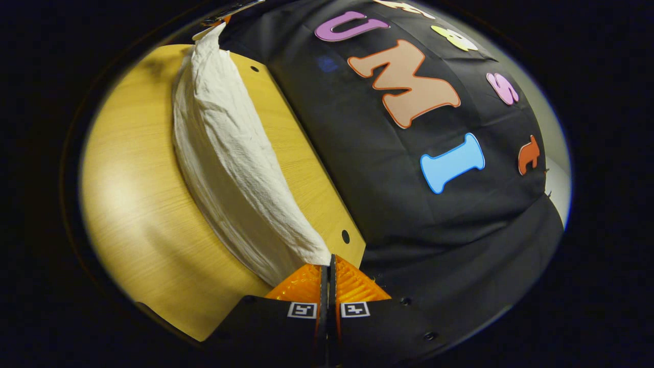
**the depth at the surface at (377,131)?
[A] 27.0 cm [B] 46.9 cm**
[B] 46.9 cm

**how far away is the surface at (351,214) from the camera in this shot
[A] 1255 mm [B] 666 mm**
[B] 666 mm

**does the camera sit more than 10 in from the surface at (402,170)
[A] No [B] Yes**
[B] Yes

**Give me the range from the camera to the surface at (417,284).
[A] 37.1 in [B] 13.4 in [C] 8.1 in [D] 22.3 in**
[D] 22.3 in

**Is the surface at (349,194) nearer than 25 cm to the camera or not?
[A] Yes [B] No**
[B] No

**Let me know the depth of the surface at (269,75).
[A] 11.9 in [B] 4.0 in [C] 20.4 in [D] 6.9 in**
[C] 20.4 in

